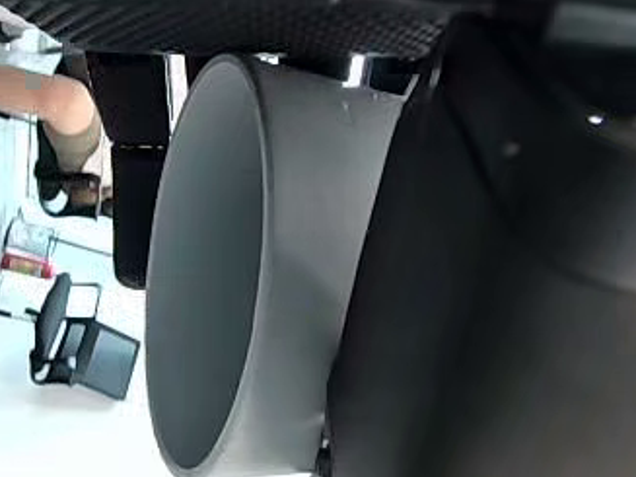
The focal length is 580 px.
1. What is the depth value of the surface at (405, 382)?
That's 2.4 in.
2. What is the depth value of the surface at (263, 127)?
That's 3.4 in.
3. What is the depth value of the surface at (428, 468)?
That's 2.4 in.
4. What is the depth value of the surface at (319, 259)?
That's 3.2 in.
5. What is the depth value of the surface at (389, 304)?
That's 2.5 in.
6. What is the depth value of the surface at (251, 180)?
That's 5.3 in.
